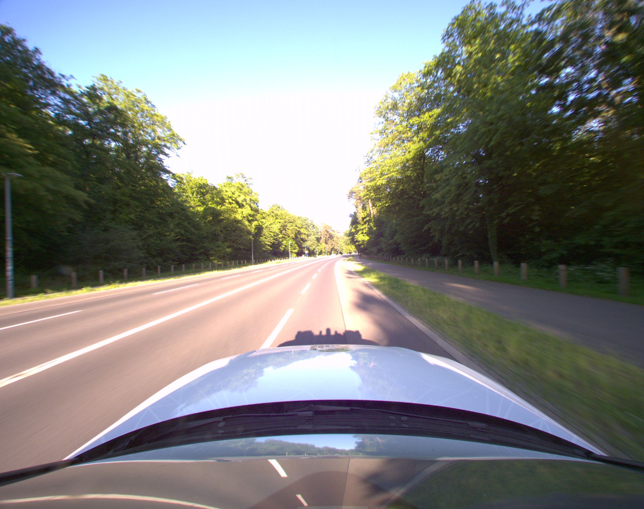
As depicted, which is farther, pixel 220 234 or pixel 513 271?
pixel 220 234

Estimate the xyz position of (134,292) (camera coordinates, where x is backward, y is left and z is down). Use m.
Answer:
(-10.54, 8.41, 1.69)

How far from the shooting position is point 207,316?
6.17 metres

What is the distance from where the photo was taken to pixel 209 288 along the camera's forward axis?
11.4 m

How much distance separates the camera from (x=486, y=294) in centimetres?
810

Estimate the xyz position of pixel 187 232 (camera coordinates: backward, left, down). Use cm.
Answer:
(-2868, 1653, -243)

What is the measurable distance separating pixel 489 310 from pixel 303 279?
413 inches

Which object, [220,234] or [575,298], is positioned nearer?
[575,298]

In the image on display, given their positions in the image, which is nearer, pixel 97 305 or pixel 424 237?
pixel 97 305

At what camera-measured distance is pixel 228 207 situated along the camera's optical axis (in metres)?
37.2

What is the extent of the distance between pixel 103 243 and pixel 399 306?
2098cm

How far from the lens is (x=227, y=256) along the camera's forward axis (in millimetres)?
36126

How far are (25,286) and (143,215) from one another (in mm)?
11951

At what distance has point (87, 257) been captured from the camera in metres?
16.0

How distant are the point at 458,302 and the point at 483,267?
8798mm

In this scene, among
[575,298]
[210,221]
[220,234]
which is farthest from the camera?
[210,221]

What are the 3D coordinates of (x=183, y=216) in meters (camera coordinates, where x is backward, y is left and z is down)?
(-28.26, 16.75, -4.28)

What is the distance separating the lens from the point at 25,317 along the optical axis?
21.0 feet

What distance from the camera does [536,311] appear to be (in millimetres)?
5774

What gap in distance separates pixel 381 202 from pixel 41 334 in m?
24.9

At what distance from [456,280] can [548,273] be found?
3453 millimetres

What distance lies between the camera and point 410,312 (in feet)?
20.5

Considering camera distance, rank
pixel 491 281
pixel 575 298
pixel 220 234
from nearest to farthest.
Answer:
1. pixel 575 298
2. pixel 491 281
3. pixel 220 234
